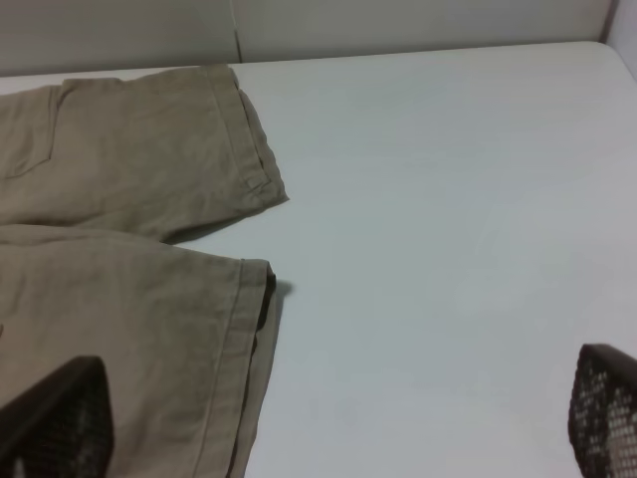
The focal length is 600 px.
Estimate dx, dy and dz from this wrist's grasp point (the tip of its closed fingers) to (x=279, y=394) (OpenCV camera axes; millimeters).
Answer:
(-27, 61, 241)

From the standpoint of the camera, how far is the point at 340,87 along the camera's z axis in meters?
0.605

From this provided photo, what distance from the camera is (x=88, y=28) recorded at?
2.125 ft

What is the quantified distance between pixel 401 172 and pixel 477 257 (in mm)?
111

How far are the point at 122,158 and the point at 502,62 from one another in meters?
0.387

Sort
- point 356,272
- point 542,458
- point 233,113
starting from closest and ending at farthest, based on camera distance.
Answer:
1. point 542,458
2. point 356,272
3. point 233,113

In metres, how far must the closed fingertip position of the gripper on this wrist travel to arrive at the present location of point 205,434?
0.253

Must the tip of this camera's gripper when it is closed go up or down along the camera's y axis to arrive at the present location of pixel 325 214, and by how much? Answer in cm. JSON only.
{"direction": "up", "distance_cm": 5.3}

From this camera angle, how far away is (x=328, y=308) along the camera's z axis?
40.4cm

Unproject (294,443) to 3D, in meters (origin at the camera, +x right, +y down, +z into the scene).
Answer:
(-0.013, 0.113, 0.340)

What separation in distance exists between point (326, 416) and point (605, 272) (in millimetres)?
219

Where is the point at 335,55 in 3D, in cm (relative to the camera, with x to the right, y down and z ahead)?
(2.2, -20.8, 66.8)

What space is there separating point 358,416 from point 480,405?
0.071m

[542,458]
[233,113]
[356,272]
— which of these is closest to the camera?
[542,458]

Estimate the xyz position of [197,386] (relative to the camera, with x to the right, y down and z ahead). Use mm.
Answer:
(-72, 87, 364)

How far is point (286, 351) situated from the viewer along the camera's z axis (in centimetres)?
38.4

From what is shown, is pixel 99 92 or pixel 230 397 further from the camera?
pixel 99 92

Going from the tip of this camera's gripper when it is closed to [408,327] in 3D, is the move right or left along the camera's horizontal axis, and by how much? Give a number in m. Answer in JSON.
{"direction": "right", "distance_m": 0.055}

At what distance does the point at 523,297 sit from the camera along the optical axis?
0.404 m

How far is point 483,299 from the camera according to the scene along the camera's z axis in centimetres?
40.4

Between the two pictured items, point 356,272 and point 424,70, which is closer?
point 356,272

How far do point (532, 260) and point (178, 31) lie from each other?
1.460 ft

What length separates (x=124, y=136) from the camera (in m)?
0.523

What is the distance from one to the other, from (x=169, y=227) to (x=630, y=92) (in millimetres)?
444

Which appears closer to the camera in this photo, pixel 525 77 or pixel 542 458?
pixel 542 458

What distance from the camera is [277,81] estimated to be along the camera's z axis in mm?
617

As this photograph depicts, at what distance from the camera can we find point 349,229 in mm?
458
